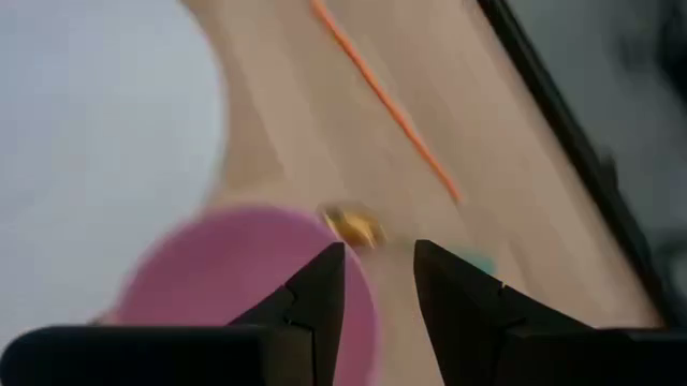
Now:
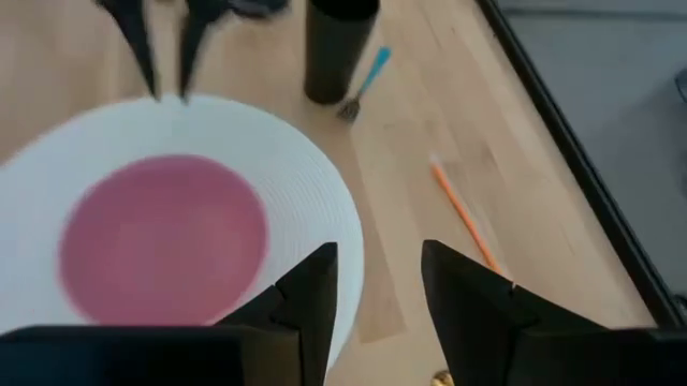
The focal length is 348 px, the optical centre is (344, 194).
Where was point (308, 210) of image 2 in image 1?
[131, 55]
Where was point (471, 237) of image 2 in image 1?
[344, 63]
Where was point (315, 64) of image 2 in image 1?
out of view
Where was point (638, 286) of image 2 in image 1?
[529, 92]
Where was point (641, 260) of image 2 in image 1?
[531, 63]
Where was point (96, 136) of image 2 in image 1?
out of view
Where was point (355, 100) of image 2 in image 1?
out of view
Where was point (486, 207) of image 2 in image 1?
[360, 29]
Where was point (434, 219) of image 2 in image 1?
[297, 48]
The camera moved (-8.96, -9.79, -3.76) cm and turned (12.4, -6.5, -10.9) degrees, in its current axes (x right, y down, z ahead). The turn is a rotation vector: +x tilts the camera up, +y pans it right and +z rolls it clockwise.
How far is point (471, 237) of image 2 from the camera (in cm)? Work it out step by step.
Match in image 1: (344, 63)
Lens distortion: small
Without the rotation = (344, 63) rotated by (-12.4, 6.5, 10.9) degrees = (399, 148)
Shift in y = 148 − 237 = -89 px
Pixels from centre = 148 − 194 = -46 px
Depth = (focal length × move down − pixels from centre × move ahead) ÷ shift = (348 × (-9.79) − (-46) × (-3.76)) ÷ (-89) = (-3406.92 − 172.96) ÷ (-89) = -3579.88 ÷ (-89) = 40.2 cm
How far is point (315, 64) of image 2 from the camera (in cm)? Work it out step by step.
Match in image 1: out of view, so can't triangulate
Estimated depth ≈ 38.7 cm
